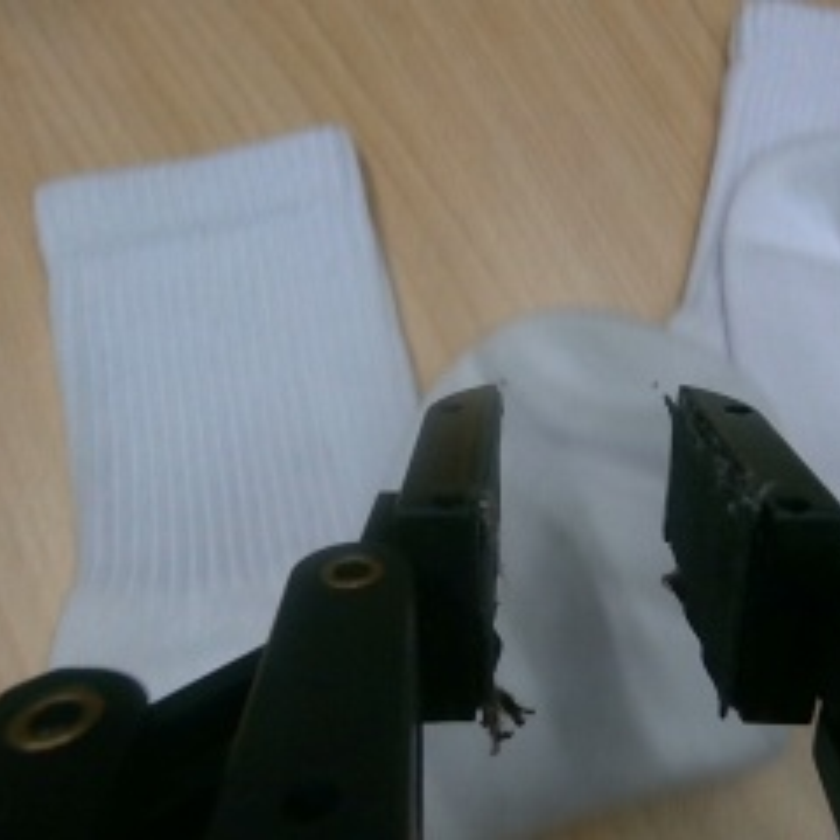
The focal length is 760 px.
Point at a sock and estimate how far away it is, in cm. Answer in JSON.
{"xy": [236, 372], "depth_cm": 16.0}
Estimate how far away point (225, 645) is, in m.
0.14
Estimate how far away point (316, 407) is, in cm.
15.9
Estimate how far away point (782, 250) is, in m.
0.18
